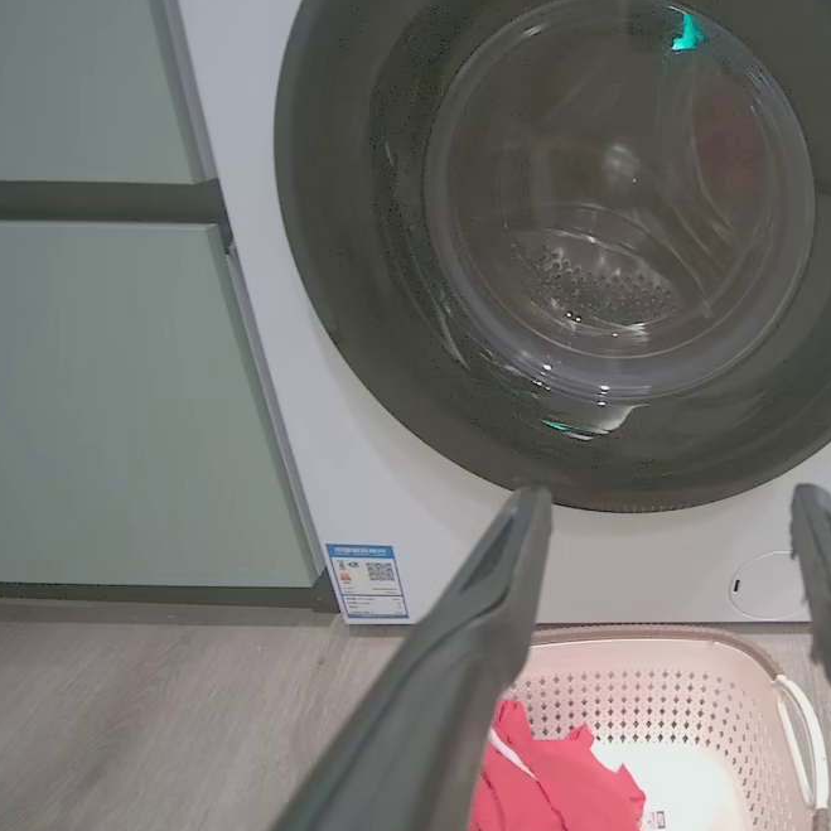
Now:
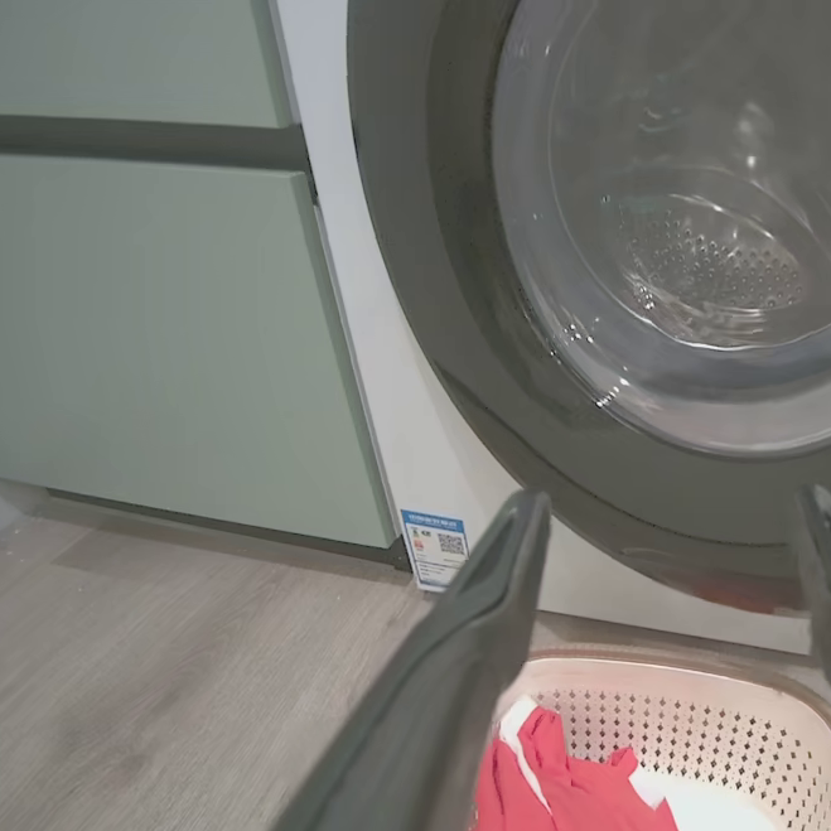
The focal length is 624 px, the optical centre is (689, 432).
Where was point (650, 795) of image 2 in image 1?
[609, 761]
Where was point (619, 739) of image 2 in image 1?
[574, 719]
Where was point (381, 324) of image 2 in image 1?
[304, 363]
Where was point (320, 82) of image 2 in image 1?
[241, 142]
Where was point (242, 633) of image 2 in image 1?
[159, 698]
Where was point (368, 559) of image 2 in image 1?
[283, 605]
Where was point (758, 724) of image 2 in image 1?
[697, 677]
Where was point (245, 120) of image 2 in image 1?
[156, 177]
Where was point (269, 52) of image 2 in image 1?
[186, 115]
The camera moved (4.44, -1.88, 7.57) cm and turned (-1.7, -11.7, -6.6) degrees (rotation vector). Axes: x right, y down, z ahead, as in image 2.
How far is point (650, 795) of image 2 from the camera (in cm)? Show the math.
In image 1: (609, 761)
Lens distortion: small
Without the rotation = (609, 761) rotated by (1.7, 11.7, 6.6) degrees = (702, 730)
Parallax in y = 730 - 795 = -65 px
Pixels from centre = 730 - 432 = 298 px
Depth = (focal length * move down - pixels from centre * move ahead) / parallax = (624 * (-1.88) - 298 * 7.57) / (-65) = (-1173.12 - 2255.86) / (-65) = -3428.98 / (-65) = 52.8 cm
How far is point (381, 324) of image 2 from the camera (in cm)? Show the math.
In image 1: (304, 363)
Lens distortion: small
Without the rotation = (304, 363) rotated by (1.7, 11.7, 6.6) degrees = (471, 318)
Parallax in x = 471 - 381 = 90 px
Pixels from centre = 471 - 689 = -218 px
Depth = (focal length * move right - pixels from centre * move ahead) / parallax = (624 * 4.44 - (-218) * 7.57) / 90 = (2770.56 - (-1650.26)) / 90 = 4420.82 / 90 = 49.1 cm
